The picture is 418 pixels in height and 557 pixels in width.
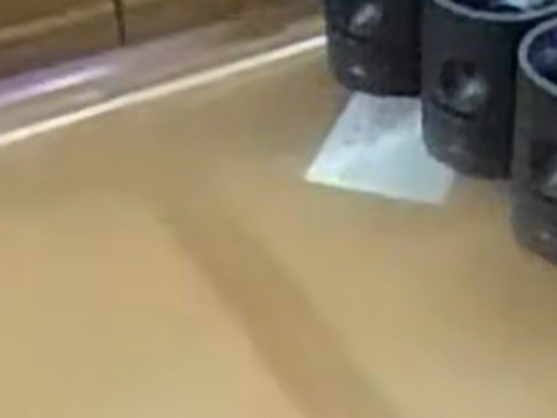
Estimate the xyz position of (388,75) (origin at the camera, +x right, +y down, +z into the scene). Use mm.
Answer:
(72, -88, 902)

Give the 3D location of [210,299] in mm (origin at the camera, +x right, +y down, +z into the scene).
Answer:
(-39, 52, 803)

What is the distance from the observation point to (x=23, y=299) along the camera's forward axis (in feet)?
2.617

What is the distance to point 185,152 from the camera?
88.0cm

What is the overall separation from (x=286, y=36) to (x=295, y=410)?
12.35 inches

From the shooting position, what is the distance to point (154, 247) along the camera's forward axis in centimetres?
82.4

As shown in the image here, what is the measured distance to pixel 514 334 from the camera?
2.374 ft

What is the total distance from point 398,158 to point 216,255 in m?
0.126

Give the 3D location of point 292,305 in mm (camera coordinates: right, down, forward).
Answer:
(8, 55, 788)

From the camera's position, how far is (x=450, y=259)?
2.567 ft

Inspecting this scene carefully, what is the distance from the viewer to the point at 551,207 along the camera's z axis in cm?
74.8

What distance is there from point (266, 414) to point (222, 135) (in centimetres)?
22.4

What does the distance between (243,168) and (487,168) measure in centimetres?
15.4

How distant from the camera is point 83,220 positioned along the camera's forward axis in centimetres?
83.2

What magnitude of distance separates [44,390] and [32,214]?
120mm

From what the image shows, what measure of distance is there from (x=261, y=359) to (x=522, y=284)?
0.151 metres

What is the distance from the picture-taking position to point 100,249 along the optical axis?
2.696 ft

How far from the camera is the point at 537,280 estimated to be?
750 millimetres
